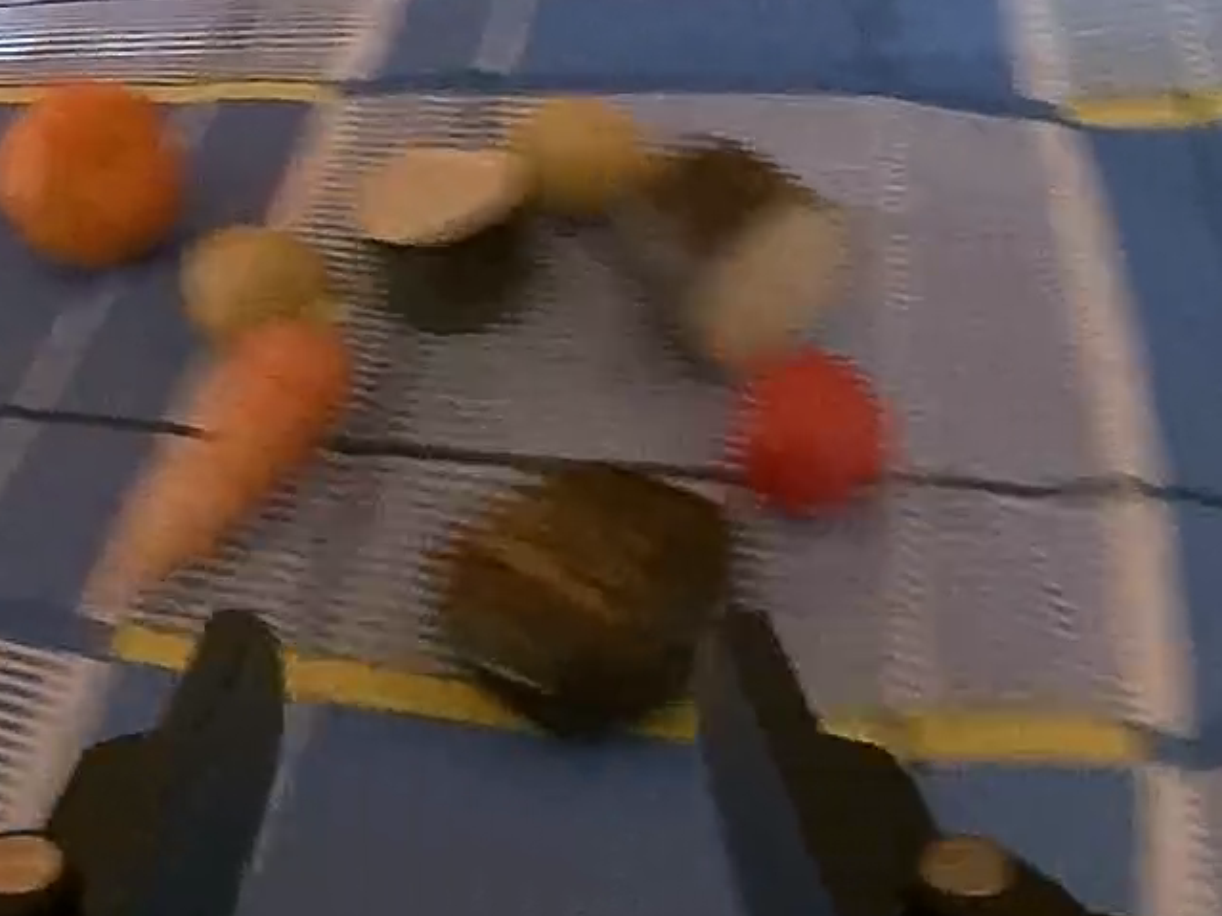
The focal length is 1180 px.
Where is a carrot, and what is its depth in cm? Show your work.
Location: (272, 402)
Edges: (101, 612), (330, 326)
Size in pixels = √((330 − 101)² + (612 − 326)²) = 366 px
Real size ≈ 6.6 cm
Distance = focal length × real size / size in pixels = 1180 × 6.6 / 366 = 21.3 cm
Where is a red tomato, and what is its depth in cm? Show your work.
Location: (802, 419)
Edges: (809, 350), (809, 515)
Size in pixels = 515 − 350 = 165 px
Real size ≈ 2.6 cm
Distance = focal length × real size / size in pixels = 1180 × 2.6 / 165 = 18.6 cm
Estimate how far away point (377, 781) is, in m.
0.165
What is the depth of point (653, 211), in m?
0.203
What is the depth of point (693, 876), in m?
0.148
